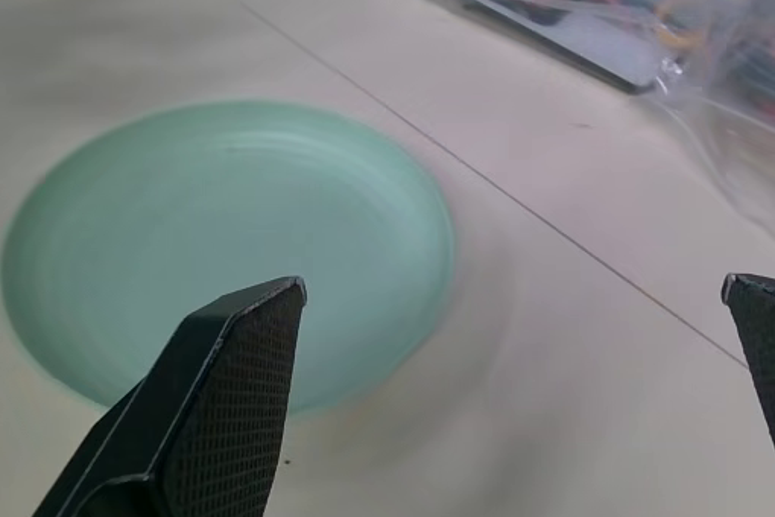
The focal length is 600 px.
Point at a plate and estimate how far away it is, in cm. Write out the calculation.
Pixel: (224, 248)
Opposite edges: (3, 246), (454, 264)
Apparent size = sqrt((454 - 3)^2 + (264 - 246)^2) = 451 px
Actual size ≈ 20.1 cm
Depth = focal length * actual size / apparent size = 600 * 20.1 / 451 = 26.7 cm
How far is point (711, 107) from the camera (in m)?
0.401
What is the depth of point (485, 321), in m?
0.294
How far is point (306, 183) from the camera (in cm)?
33.2
